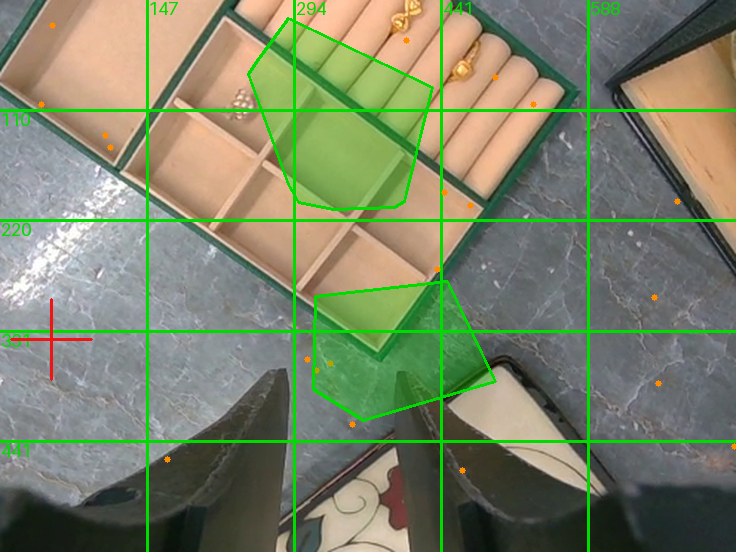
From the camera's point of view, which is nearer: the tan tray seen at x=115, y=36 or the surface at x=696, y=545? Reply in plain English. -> The surface at x=696, y=545.
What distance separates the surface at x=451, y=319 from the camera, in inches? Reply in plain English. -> Close to 11.6 inches.
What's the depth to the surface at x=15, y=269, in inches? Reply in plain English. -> Its depth is about 10.9 inches.
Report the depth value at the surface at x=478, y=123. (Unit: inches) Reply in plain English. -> I'd say 10.6 inches.
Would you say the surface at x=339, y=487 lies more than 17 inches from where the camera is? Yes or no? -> No.
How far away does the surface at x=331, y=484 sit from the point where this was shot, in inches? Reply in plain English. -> It's roughly 10.8 inches from the lens.
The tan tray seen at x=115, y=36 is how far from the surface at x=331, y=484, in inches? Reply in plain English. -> Close to 9.2 inches.
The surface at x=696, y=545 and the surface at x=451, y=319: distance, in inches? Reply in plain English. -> Looks like 10.4 inches.
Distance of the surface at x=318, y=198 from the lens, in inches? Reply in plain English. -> About 10.5 inches from the camera.
